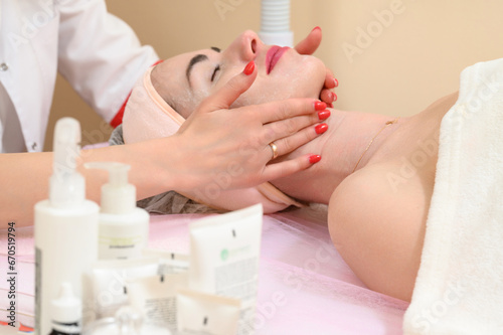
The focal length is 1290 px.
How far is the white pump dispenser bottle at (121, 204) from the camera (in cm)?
120.8
